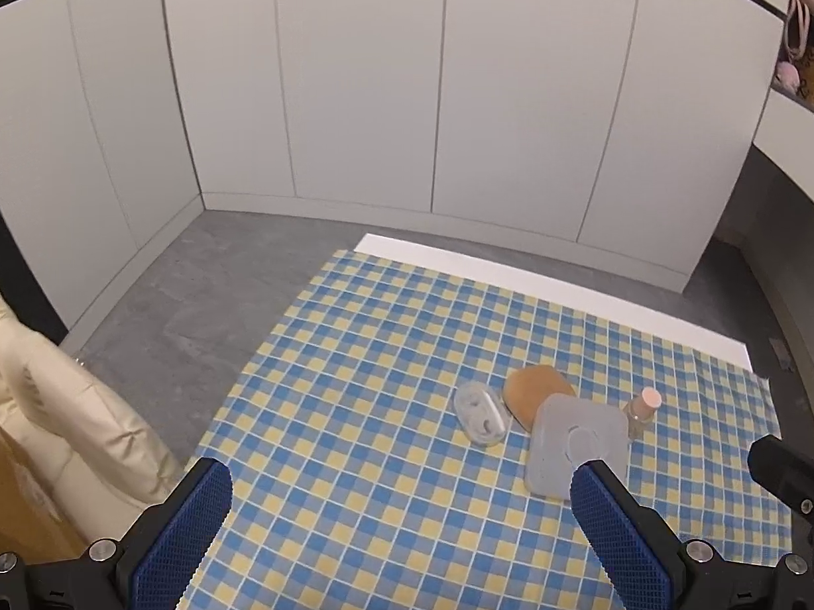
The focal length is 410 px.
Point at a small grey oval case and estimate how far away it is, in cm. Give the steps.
Position in the image: (481, 412)
Endpoints: (461, 425), (500, 400)
Size in pixels = √((500 − 461)² + (425 − 400)²) = 46 px
Physical size ≈ 4.0 cm
Depth = focal length × physical size ÷ size in pixels = 410 × 4.0 ÷ 46 = 35.7 cm
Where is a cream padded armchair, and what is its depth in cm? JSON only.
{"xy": [98, 456], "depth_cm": 27.6}
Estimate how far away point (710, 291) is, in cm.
119.7
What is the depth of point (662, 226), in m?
1.025
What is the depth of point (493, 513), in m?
0.287
